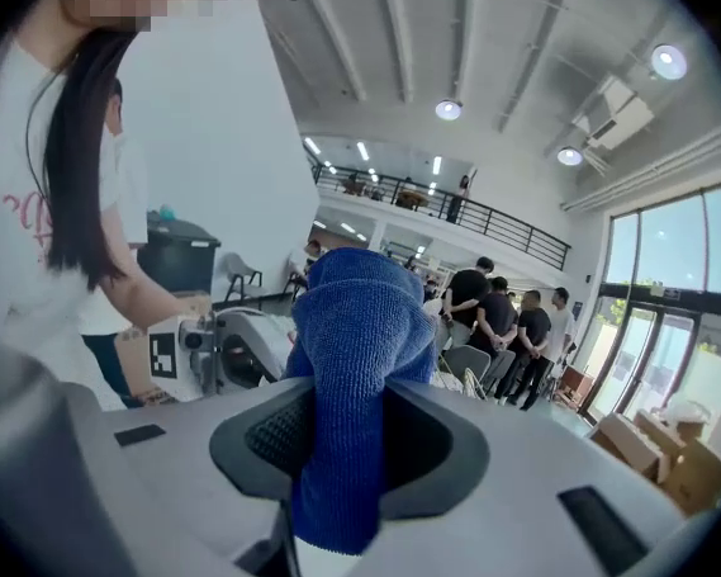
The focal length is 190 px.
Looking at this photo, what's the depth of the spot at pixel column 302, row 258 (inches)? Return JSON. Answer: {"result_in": 126.3}
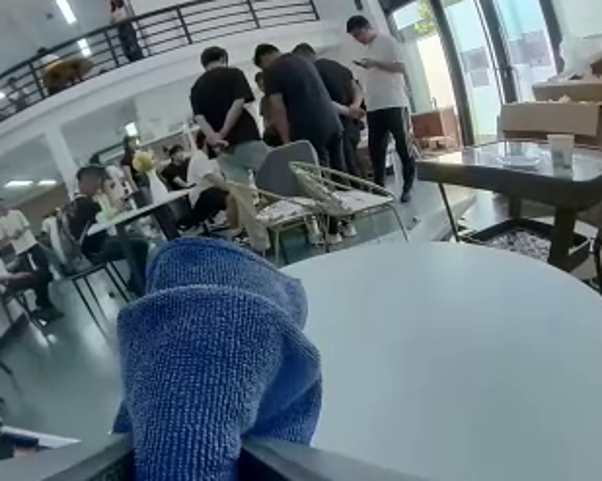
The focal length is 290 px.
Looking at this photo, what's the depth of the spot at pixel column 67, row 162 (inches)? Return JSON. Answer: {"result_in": 140.0}
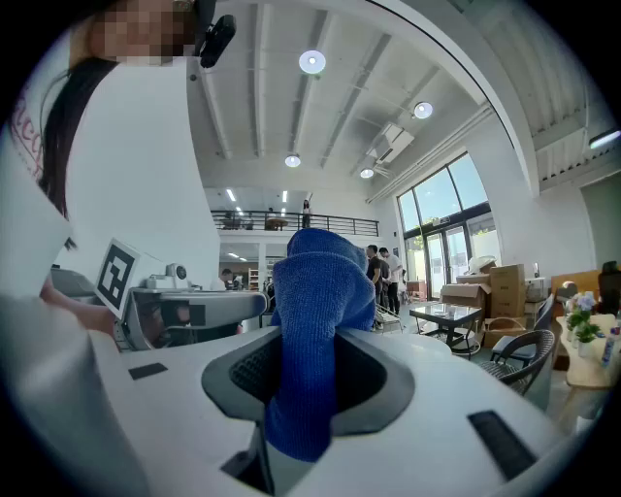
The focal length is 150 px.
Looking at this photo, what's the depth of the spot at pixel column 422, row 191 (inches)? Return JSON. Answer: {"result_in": 179.7}
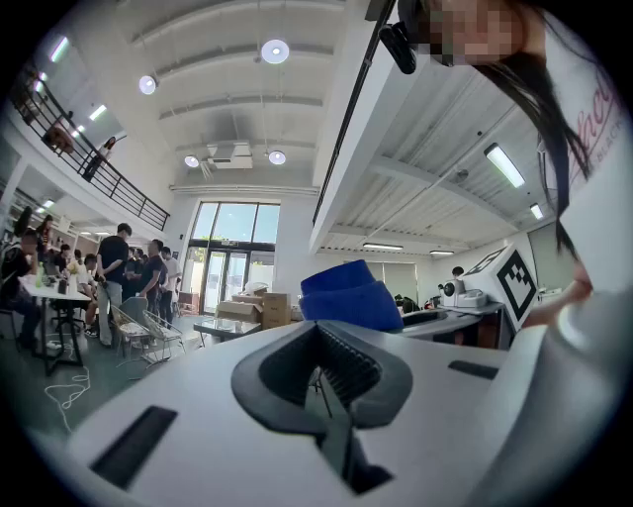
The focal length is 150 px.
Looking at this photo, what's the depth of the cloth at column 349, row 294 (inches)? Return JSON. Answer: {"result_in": 5.4}
